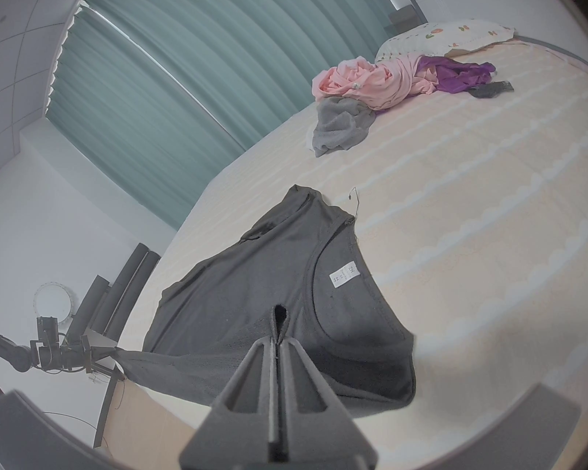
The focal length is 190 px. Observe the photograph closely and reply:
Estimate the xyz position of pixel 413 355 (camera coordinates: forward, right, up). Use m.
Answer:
(0.119, 0.096, -0.092)

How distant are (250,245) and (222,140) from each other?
5.229 feet

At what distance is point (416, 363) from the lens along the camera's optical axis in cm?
11.5

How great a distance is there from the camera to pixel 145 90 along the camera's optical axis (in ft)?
3.708

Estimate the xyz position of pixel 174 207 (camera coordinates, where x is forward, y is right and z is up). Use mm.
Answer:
(2160, -1553, 368)

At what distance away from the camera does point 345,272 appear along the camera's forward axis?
20.9cm

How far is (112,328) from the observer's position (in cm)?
123.3

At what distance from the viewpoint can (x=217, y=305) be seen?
0.310m

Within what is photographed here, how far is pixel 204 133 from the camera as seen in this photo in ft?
4.913

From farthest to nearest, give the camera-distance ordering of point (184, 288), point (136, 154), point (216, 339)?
point (136, 154) → point (184, 288) → point (216, 339)

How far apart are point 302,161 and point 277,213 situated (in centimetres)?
22.5

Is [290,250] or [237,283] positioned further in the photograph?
[237,283]

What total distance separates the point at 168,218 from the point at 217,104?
171.8cm

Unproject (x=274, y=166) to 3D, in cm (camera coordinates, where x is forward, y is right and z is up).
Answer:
(62.6, -6.5, 23.4)

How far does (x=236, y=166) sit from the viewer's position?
111.0cm

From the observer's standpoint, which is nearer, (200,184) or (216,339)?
(216,339)

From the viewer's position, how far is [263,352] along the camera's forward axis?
0.072m

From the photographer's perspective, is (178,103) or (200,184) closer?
(178,103)

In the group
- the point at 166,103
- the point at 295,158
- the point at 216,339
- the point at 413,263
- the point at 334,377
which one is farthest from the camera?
the point at 166,103

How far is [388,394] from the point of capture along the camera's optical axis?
10.6 cm

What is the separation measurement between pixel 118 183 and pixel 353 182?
271.4 cm

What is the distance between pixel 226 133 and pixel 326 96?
1403 mm
